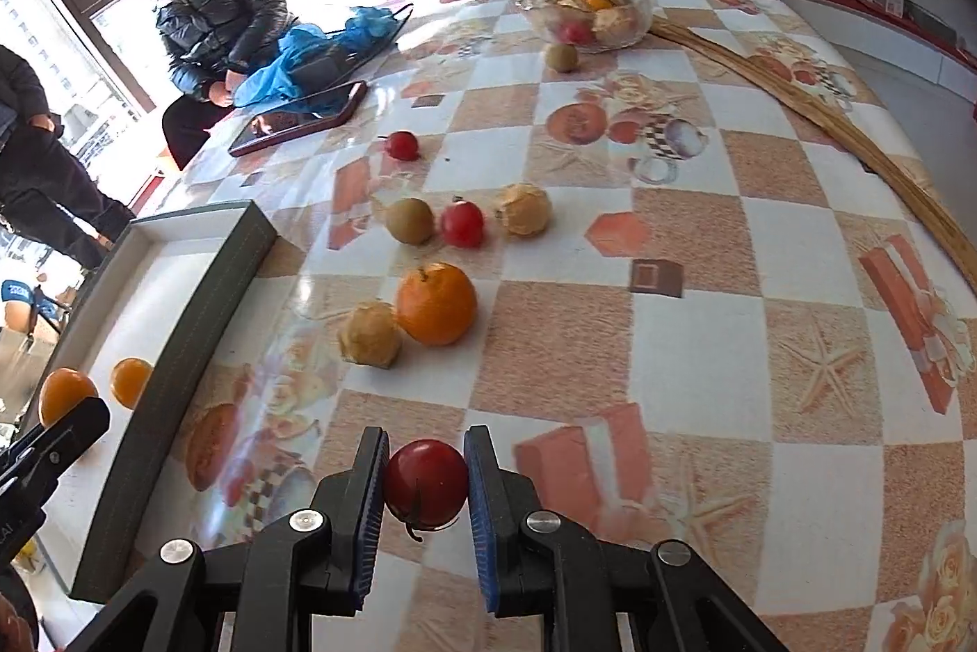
closer one? the orange / the lone red fruit at <403, 145> Answer: The orange
closer one? the dark phone / the small smooth red fruit at <426, 481> Answer: The small smooth red fruit
closer one? the papery tan husked fruit at <370, 332> / the brown round fruit at <410, 220> Answer: The papery tan husked fruit
I'm about to grab the brown round fruit at <410, 220>. How wide is it? Answer: 0.027 meters
Estimate the camera's range to the crumpled blue bag. Answer: 0.434 meters
